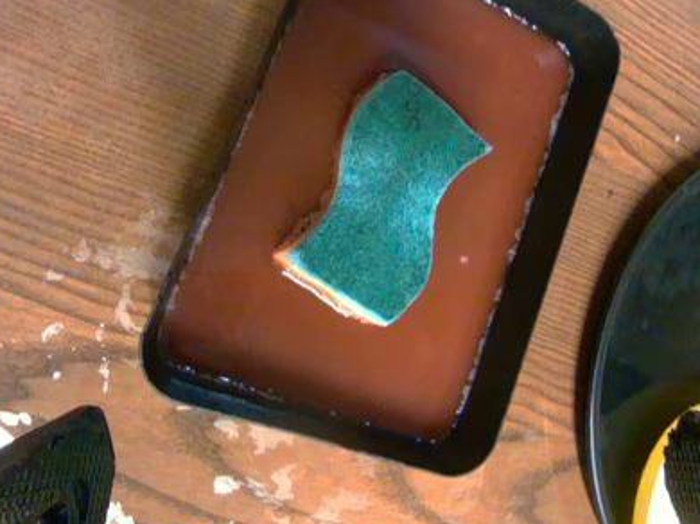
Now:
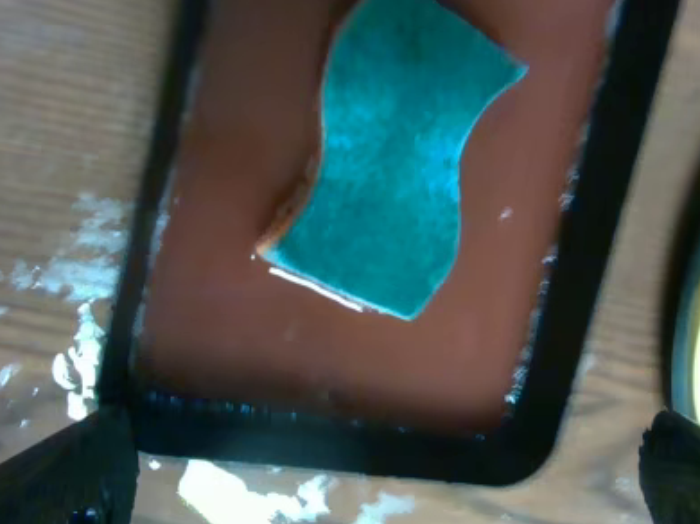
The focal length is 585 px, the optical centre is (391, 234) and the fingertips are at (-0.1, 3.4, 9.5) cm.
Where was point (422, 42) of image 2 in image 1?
[421, 117]
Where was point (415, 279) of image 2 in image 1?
[395, 292]
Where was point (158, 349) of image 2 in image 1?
[182, 326]
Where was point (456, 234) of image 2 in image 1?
[429, 263]
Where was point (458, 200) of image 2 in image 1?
[432, 238]
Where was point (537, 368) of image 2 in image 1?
[479, 386]
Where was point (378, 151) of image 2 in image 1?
[379, 190]
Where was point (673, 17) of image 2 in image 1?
[597, 130]
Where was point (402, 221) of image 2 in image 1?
[391, 244]
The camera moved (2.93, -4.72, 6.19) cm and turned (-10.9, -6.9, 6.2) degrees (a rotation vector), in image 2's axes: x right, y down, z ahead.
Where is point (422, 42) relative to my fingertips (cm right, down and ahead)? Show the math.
Same point in image 1: (421, 117)
Lens distortion: small
Without the rotation = (421, 117) rotated by (10.9, 6.9, -6.2) degrees = (476, -14)
Shift in y = -14 − 42 = -56 px
Pixels from centre = -14 − 234 = -248 px
Depth = (focal length × move down − pixels from centre × move ahead) ÷ shift = (585 × (-4.72) − (-248) × 6.19) ÷ (-56) = (-2761.2 − (-1535.12)) ÷ (-56) = -1226.08 ÷ (-56) = 21.9 cm
Right of the camera = (x − centre x) × depth ÷ focal length = (422 − 391) × 21.9 ÷ 585 = 1.2 cm
Down from the camera = (y − centre y) × depth ÷ focal length = (42 − 234) × 21.9 ÷ 585 = -7.2 cm
Offset = (right, down, depth) − fingertips = (1.2, -7.2, 21.9) − (-0.1, 3.4, 9.5) = (1.3, -10.6, 12.4) cm
Between the fingers? no
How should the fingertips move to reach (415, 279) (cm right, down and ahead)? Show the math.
Same point in image 1: (395, 292)
Lens distortion: small
Without the rotation = (395, 292) rotated by (10.9, 6.9, -6.2) degrees = (466, 176)
Shift in y = 176 − 279 = -103 px
Pixels from centre = 176 − 234 = -58 px
Depth = (focal length × move down − pixels from centre × move ahead) ÷ shift = (585 × (-4.72) − (-58) × 6.19) ÷ (-103) = (-2761.2 − (-359.02)) ÷ (-103) = -2402.18 ÷ (-103) = 23.3 cm
Right of the camera = (x − centre x) × depth ÷ focal length = (415 − 391) × 23.3 ÷ 585 = 1.0 cm
Down from the camera = (y − centre y) × depth ÷ focal length = (279 − 234) × 23.3 ÷ 585 = 1.8 cm
Offset = (right, down, depth) − fingertips = (1.0, 1.8, 23.3) − (-0.1, 3.4, 9.5) = (1.1, -1.6, 13.8) cm
Between the fingers? no
